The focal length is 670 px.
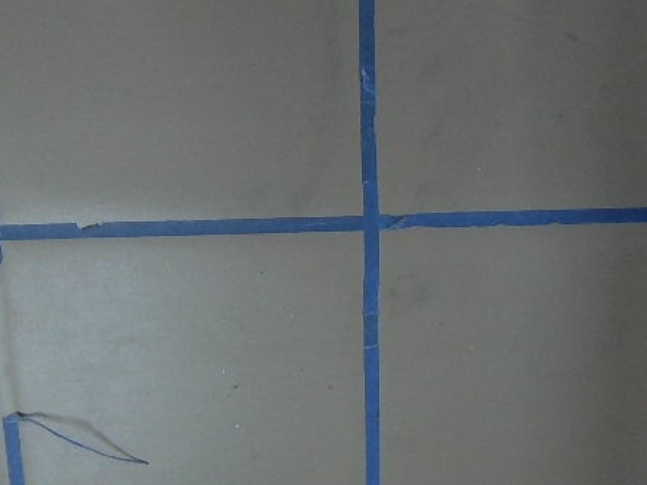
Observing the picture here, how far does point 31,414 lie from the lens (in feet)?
1.485

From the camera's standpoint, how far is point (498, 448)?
469 mm

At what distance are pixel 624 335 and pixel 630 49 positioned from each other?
0.618 feet

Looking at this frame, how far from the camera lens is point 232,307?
0.447 metres

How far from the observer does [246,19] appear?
41.8cm

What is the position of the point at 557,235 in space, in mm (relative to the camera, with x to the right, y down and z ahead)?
(156, -5, 447)

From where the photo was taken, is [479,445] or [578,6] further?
[479,445]

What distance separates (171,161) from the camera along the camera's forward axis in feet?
1.412

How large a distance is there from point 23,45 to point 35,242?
12.1 cm

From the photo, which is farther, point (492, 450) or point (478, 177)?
point (492, 450)

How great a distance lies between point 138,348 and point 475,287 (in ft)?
0.754

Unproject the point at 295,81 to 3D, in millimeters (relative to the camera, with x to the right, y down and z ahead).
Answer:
(-17, -100, 426)

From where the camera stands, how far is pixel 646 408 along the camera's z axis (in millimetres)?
468

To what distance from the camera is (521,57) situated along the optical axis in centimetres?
42.8

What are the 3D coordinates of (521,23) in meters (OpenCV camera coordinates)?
(0.124, -0.136, 0.425)

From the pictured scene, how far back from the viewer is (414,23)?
0.423m

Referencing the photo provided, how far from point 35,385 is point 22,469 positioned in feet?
0.206

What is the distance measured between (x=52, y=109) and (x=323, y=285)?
203 mm

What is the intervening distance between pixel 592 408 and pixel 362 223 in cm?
21.0

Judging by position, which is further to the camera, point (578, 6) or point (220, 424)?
point (220, 424)

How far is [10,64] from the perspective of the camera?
1.370ft
